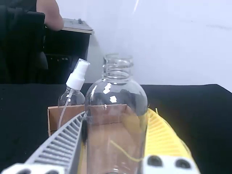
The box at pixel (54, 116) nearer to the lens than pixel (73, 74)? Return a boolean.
False
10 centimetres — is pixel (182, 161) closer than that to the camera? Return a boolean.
True
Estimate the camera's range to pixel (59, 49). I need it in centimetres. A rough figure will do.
154 centimetres
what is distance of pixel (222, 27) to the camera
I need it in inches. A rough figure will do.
26 inches
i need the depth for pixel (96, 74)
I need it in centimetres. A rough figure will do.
173 centimetres
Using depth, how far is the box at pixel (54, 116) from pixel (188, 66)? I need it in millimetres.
711 millimetres
